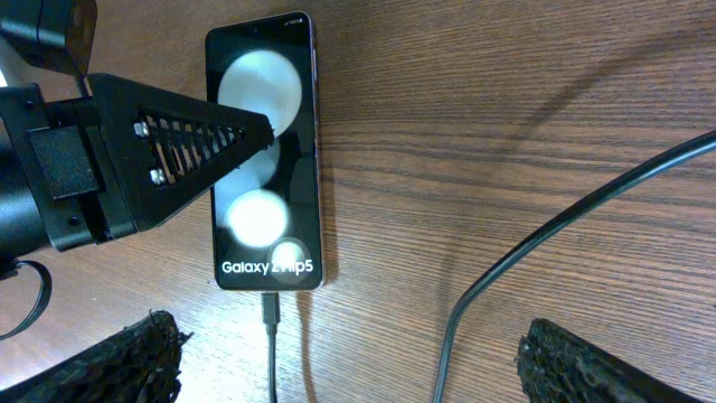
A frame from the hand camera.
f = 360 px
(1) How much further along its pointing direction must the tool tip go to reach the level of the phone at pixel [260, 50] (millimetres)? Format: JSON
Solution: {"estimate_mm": 167}
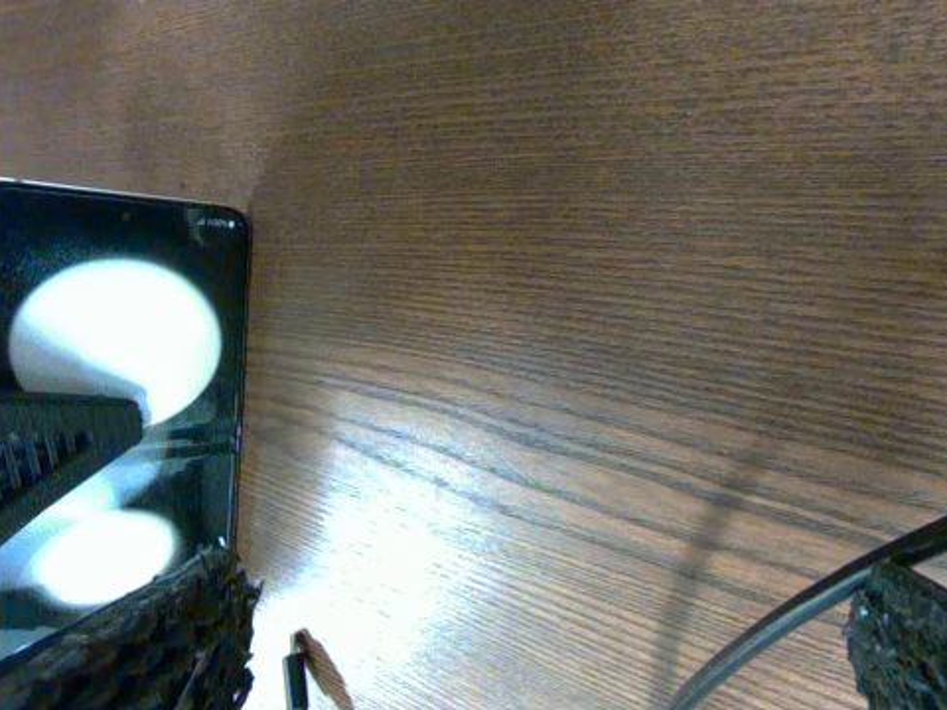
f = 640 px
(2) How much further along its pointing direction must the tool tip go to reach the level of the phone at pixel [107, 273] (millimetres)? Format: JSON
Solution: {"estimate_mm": 115}
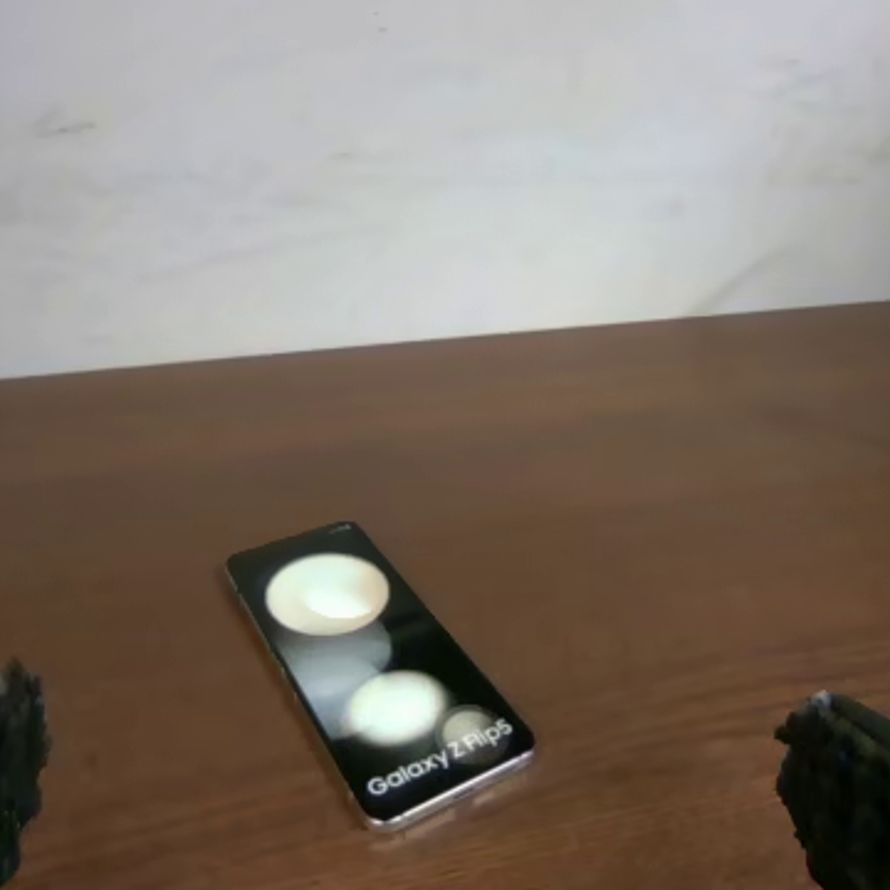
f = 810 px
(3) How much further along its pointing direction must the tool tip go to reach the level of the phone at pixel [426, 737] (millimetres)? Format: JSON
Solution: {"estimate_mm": 151}
